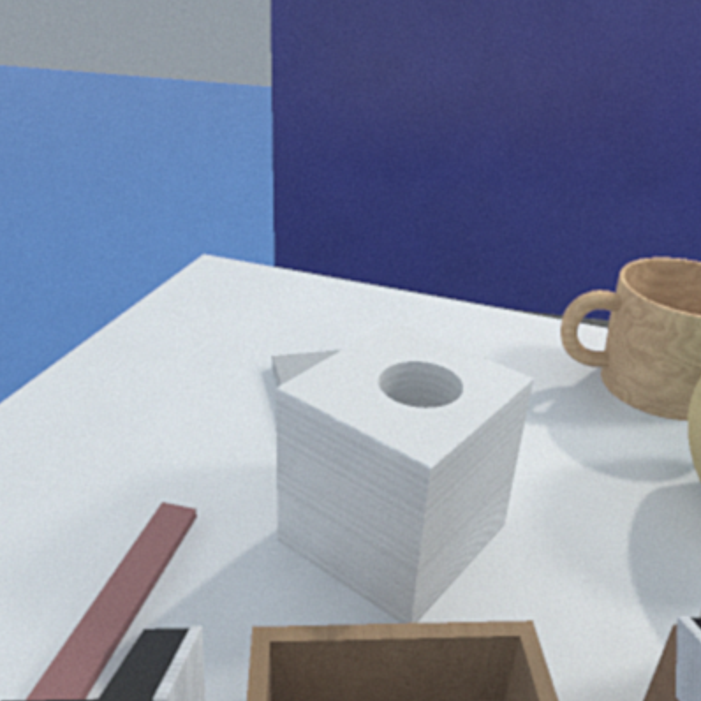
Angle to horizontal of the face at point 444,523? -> 90°.
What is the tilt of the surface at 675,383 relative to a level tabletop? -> 87°.
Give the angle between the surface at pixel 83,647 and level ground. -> 0°.
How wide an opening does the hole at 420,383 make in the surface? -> 3 centimeters.
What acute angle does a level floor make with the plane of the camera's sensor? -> 59°.
